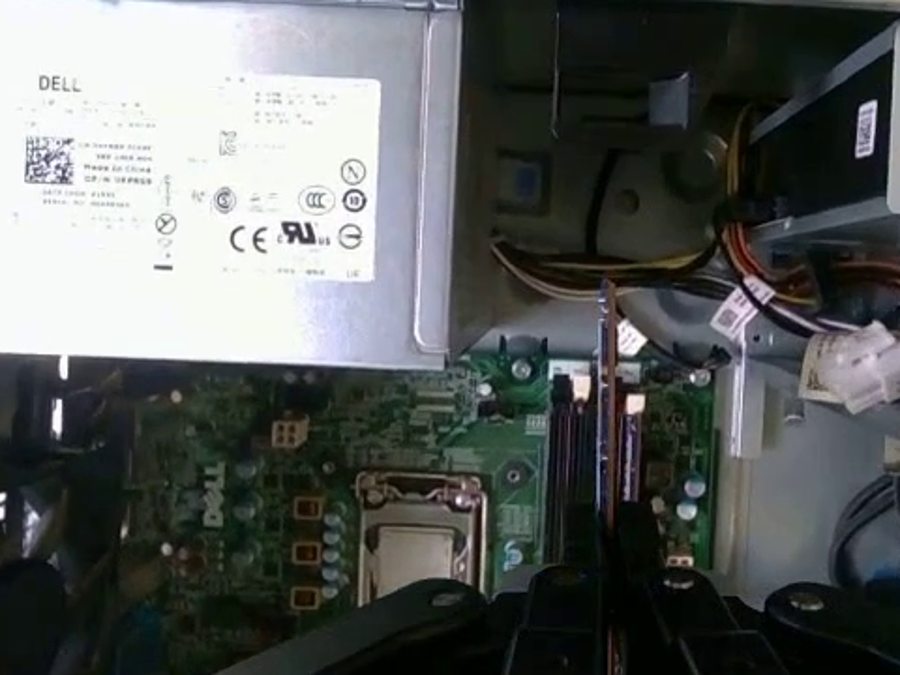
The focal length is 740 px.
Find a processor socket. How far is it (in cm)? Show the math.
Location: (424, 520)
Opposite edges: (360, 537), (486, 537)
Size in the image = 486 - 360 = 126 px
Actual size: about 5.1 cm
Distance = focal length * actual size / size in the image = 740 * 5.1 / 126 = 30.0 cm
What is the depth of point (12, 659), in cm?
20.2
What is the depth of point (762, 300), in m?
0.274
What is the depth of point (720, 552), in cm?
31.6
